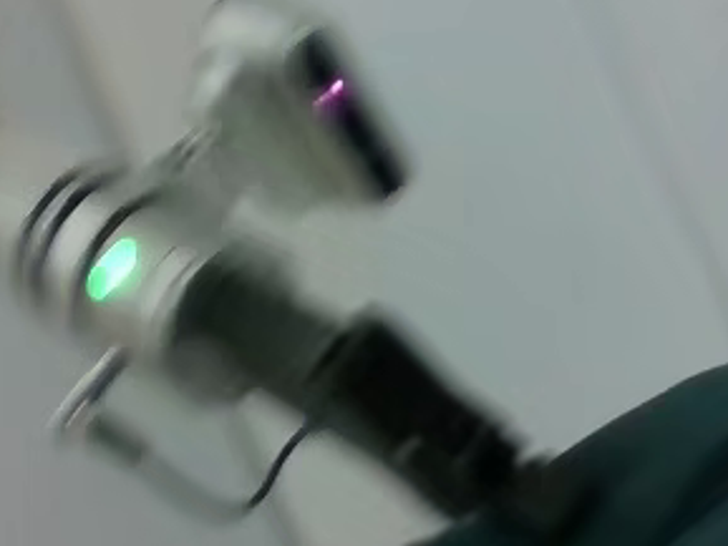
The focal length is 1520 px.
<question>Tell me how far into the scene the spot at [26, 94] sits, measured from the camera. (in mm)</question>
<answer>1451</answer>
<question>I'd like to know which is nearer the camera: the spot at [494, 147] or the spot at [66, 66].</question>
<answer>spot at [494, 147]</answer>
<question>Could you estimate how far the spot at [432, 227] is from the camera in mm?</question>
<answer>966</answer>
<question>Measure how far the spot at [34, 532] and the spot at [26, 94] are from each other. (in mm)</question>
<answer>408</answer>
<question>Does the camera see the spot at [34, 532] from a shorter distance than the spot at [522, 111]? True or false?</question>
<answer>false</answer>
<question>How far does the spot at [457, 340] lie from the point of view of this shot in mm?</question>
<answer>991</answer>
